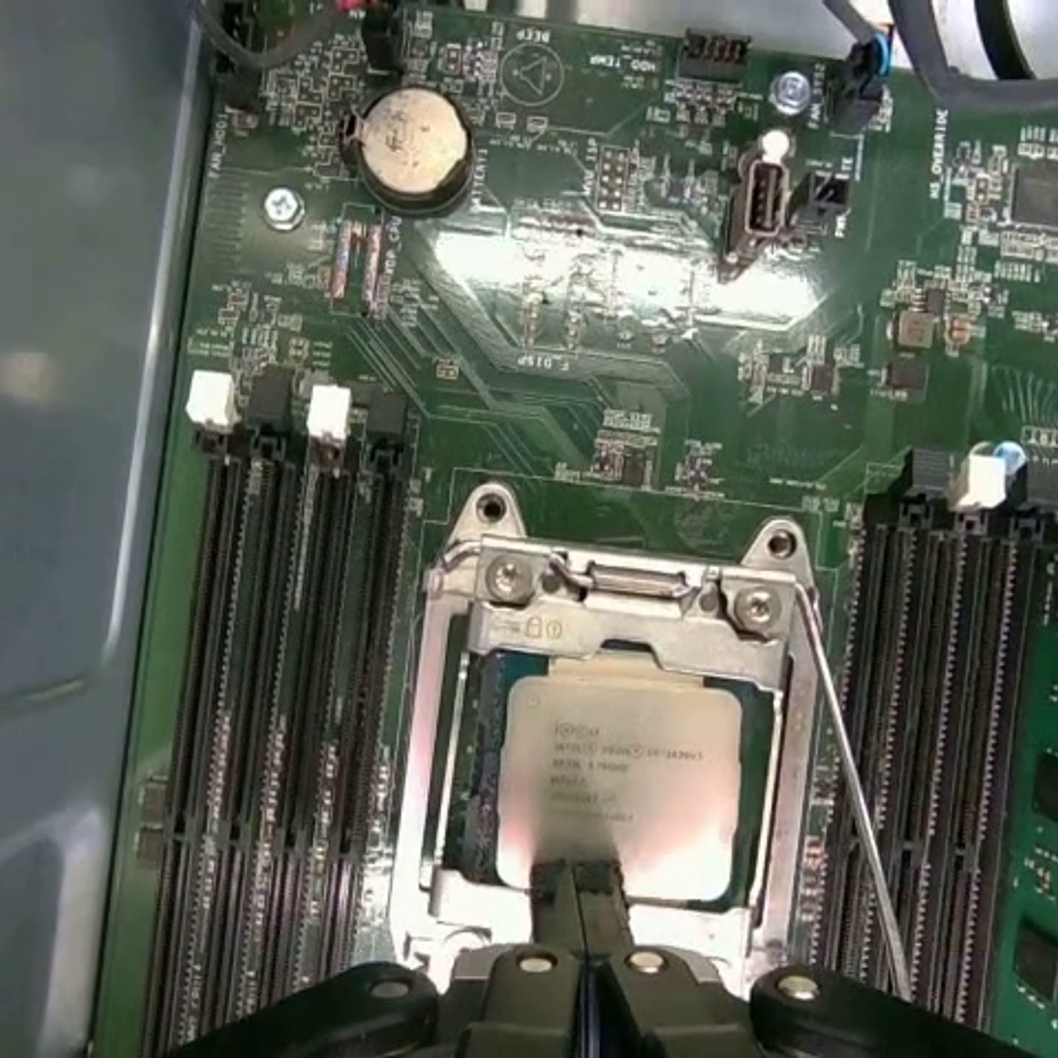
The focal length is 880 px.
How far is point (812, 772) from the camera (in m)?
0.165
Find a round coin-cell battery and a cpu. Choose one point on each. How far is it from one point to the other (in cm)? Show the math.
Round coin-cell battery: pixel (417, 146), depth ~ 16.1 cm
Cpu: pixel (624, 761), depth ~ 15.8 cm
Difference across the image ~ 11.9 cm
Depth difference = 16.1 - 15.8 = 0.3 cm
Straight-line distance = sqrt(difference across the image**2 + depth difference**2) = sqrt(11.9**2 + 0.3**2) = 11.9 cm
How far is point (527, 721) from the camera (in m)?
0.157
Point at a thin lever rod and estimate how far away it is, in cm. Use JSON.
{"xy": [862, 818], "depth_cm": 16.4}
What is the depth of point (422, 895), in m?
0.162
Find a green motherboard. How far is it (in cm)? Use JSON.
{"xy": [549, 331], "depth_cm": 16.8}
